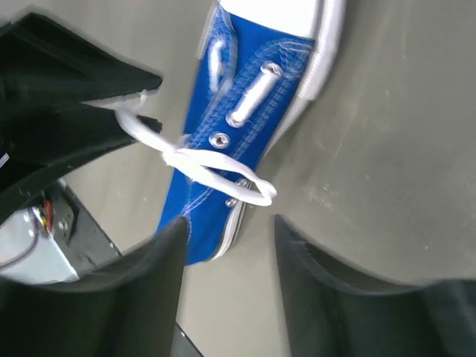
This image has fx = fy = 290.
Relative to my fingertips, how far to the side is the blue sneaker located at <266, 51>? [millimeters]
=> 20 mm to the right
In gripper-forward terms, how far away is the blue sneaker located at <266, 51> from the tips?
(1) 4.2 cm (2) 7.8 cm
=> (2)
